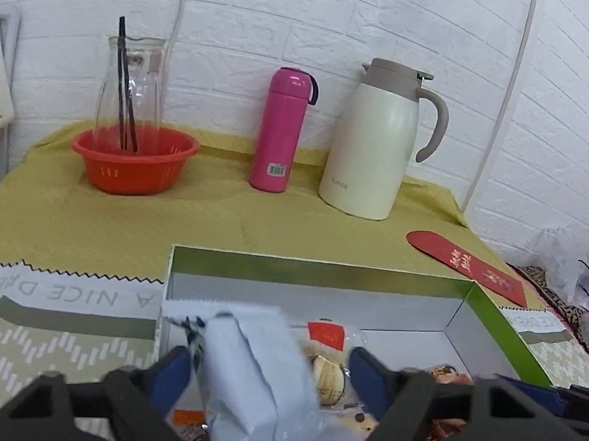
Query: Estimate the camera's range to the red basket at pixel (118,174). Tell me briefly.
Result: Estimated at 402 mm.
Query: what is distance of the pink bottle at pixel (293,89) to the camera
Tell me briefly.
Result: 475 mm or so.
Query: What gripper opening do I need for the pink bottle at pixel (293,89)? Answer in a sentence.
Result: That'd be about 61 mm.
